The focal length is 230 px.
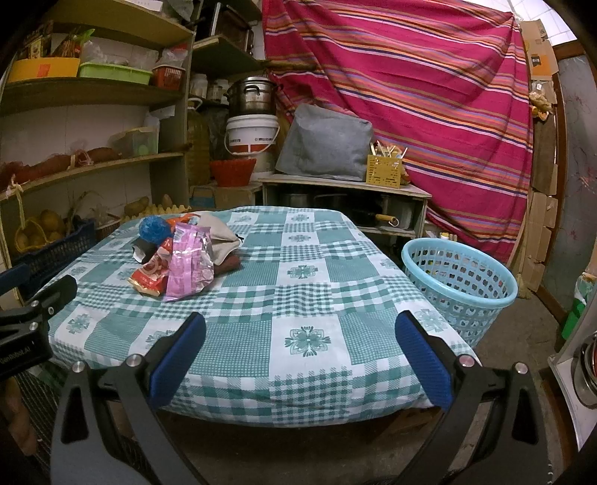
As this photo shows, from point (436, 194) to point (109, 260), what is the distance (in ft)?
4.864

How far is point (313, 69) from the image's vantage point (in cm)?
107.8

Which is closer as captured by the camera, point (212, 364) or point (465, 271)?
point (212, 364)

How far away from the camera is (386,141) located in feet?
3.658

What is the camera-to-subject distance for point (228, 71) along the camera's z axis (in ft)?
3.671

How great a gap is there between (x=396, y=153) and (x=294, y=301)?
2.947 ft

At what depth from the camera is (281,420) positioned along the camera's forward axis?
0.185m

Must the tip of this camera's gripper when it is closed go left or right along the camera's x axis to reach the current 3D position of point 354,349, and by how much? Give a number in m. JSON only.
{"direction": "right", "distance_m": 0.056}

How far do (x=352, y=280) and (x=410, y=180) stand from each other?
108.0 cm

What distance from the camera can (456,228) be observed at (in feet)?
3.965

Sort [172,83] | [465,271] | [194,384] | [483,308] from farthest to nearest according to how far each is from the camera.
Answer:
[172,83], [465,271], [483,308], [194,384]

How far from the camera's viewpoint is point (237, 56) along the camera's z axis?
919 millimetres

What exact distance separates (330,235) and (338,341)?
1.037ft

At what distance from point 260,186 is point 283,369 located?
932mm

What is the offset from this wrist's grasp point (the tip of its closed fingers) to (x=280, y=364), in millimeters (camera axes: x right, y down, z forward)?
(-19, 77, 69)

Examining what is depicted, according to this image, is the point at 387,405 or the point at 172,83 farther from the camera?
the point at 172,83

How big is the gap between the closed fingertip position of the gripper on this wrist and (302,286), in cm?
19.6

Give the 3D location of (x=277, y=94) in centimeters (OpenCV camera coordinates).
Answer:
(-13.3, -91.2, 117.6)

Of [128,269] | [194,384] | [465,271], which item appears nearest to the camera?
[194,384]

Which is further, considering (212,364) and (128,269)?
(128,269)

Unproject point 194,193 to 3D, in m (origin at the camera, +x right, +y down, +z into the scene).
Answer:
(-0.498, -0.247, 0.990)

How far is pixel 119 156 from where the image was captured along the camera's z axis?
592mm

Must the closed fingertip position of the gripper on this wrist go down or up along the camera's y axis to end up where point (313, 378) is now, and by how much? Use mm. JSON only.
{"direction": "down", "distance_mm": 88}

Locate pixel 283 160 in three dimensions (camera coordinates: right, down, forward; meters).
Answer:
(-0.085, -0.455, 1.173)

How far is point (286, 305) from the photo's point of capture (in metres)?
0.279

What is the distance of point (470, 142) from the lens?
0.982 meters

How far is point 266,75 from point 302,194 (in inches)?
34.63
